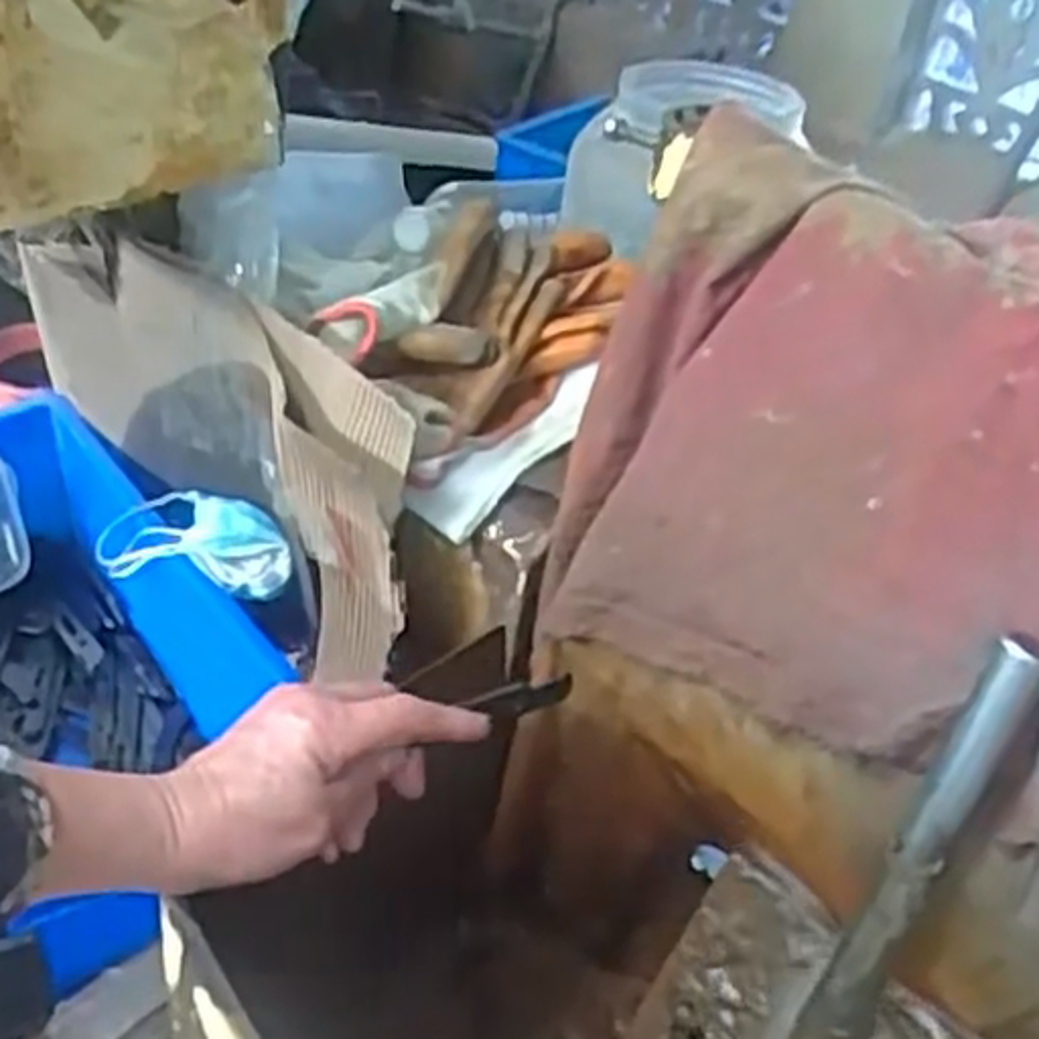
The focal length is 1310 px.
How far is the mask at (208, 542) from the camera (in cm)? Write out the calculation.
Endpoints: (98, 538), (293, 570)
Real size ≈ 12.8 cm
Size in pixels = √((293 - 98)² + (570 - 538)²) = 198 px
Distance = focal length · real size / size in pixels = 1310 · 12.8 / 198 = 84.7 cm
